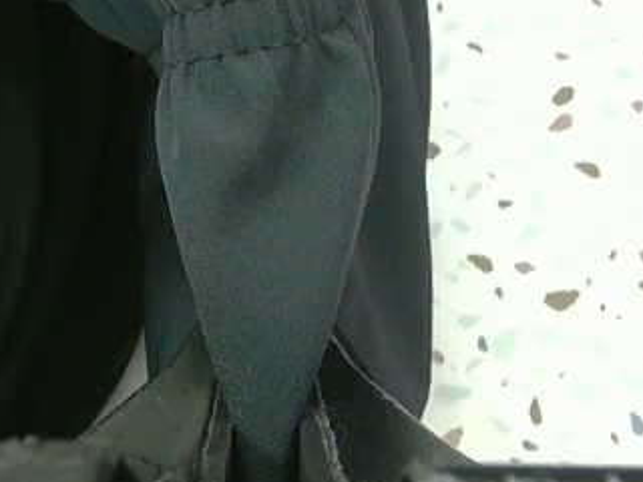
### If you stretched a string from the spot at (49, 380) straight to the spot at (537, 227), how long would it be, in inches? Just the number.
14.1

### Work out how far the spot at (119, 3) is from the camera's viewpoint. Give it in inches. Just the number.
4.6

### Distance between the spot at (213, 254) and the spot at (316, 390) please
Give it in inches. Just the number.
0.9

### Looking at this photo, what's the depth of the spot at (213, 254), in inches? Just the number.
3.6

